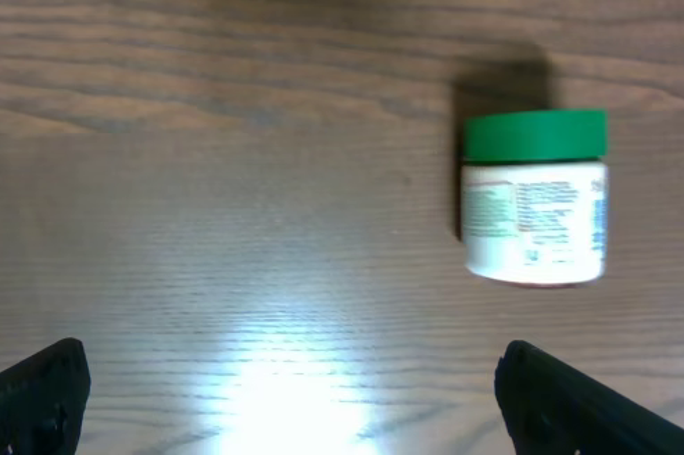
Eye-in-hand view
### What's the straight-line gap from fingertip to the green lid located at (550, 135)? In cm, please.
Approximately 17.2 cm.

### What direction, left or right, puts the gripper in line with the green ribbed-cap Knorr jar located at (533, 169)?
Right.

### How far in front of the end effector tip, along its axis, is the green ribbed-cap Knorr jar located at (533, 169)? In cm, please.
Approximately 11.9 cm.

